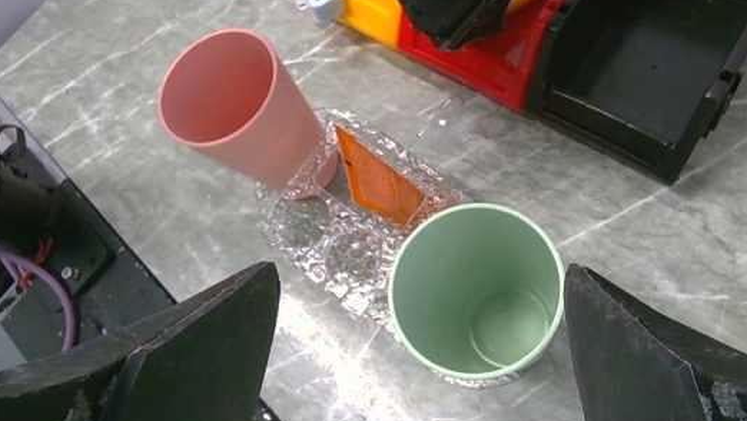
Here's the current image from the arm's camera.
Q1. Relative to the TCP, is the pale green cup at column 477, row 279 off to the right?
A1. yes

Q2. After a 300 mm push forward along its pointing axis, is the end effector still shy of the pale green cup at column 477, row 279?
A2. no

